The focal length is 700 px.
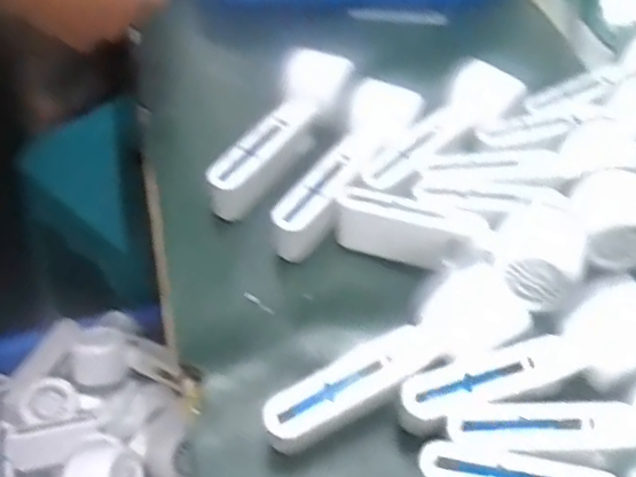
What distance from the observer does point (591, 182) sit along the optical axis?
478 millimetres

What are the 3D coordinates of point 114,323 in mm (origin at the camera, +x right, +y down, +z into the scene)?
(-227, 95, 792)

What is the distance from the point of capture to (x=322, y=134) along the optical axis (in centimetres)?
54.9

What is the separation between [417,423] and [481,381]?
44 mm

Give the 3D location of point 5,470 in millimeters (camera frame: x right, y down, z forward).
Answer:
(-303, 225, 693)

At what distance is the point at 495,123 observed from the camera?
0.523 m

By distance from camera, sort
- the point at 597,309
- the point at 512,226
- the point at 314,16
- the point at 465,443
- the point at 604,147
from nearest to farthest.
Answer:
1. the point at 465,443
2. the point at 597,309
3. the point at 512,226
4. the point at 604,147
5. the point at 314,16

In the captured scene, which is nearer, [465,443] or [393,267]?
[465,443]

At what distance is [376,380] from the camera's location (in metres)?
0.389

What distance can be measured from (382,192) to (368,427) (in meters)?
0.163

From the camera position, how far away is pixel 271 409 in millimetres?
376

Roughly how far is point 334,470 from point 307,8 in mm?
447

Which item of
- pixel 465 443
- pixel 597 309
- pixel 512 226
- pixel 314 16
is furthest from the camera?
pixel 314 16

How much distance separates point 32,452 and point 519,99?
0.554m

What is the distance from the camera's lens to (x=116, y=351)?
2.393 ft

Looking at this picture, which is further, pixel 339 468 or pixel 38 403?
pixel 38 403

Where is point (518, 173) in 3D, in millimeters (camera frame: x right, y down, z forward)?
(143, -46, 493)

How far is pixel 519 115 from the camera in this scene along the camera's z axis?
0.529 m

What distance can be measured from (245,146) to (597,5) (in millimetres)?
462

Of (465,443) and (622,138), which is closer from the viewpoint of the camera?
(465,443)

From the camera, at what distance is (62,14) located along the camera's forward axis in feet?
1.661

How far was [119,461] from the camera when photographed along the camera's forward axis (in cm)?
60.7

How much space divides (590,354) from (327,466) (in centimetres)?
16.4
